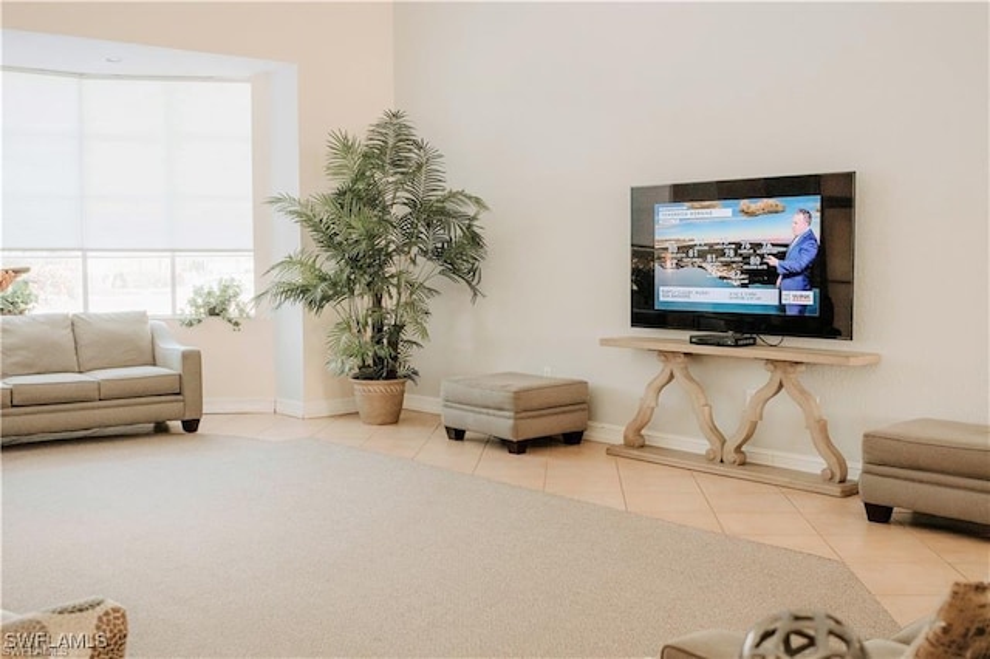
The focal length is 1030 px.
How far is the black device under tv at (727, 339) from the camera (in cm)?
574.0
